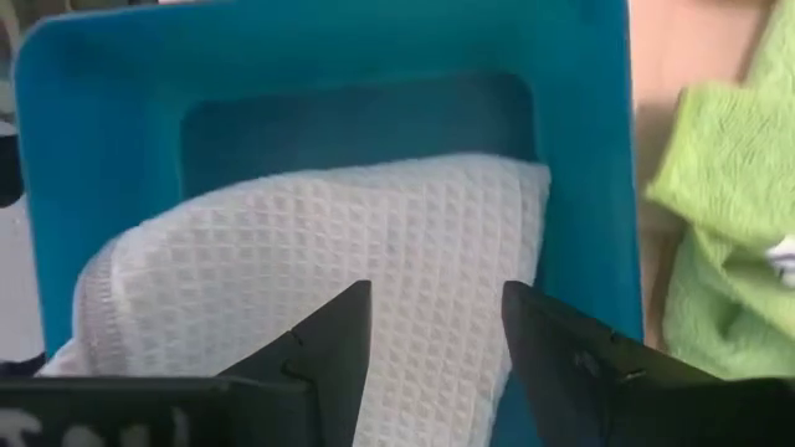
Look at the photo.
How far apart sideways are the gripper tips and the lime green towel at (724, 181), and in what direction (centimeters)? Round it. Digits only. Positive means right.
11
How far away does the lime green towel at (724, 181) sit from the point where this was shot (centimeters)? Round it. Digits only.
15
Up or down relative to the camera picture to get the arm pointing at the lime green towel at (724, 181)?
up
